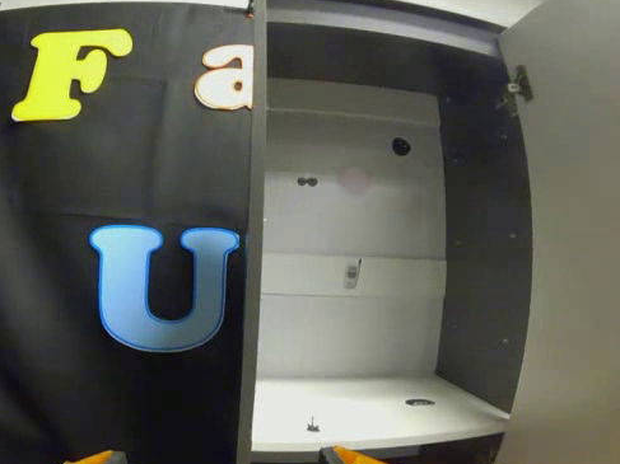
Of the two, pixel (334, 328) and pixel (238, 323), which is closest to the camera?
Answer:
pixel (334, 328)
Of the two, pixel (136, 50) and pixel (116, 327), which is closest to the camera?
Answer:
pixel (116, 327)
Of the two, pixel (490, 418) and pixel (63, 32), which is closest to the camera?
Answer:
pixel (490, 418)
